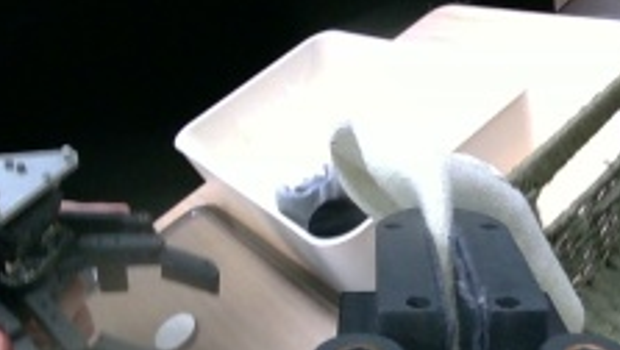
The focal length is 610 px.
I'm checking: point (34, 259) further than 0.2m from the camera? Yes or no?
Yes
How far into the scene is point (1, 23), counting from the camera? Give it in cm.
121.6cm
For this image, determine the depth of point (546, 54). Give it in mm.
567mm
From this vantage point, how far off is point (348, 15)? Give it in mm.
1648mm
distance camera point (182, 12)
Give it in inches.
55.3in
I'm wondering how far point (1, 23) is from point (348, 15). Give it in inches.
32.1in
